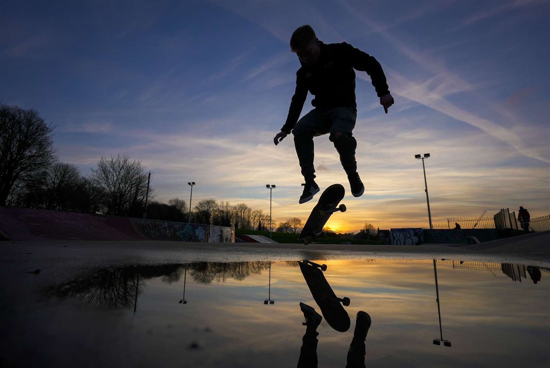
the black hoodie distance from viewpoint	9.1 feet
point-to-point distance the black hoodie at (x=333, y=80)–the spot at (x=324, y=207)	3.5 feet
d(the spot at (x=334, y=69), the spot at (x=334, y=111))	1.1 feet
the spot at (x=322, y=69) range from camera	9.1 feet
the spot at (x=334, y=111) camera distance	9.0 feet
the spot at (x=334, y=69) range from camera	9.1 feet
